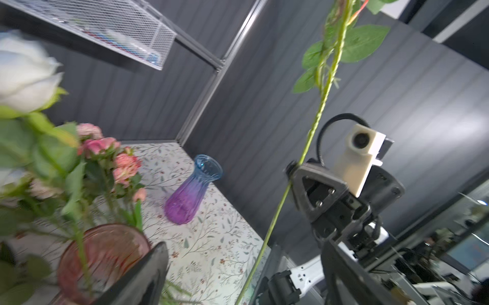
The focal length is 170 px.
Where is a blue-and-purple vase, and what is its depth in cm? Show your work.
Position in the image: (190, 195)
Edges: (171, 222), (213, 159)
Span in pixels = sqrt((213 - 171)**2 + (222 - 159)**2) = 76 px
True span ~ 23.4 cm
Distance = focal length * true span / span in pixels = 170 * 23.4 / 76 = 52.3 cm
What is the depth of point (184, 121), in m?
0.94
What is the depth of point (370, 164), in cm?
21.7
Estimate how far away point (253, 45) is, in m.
0.80
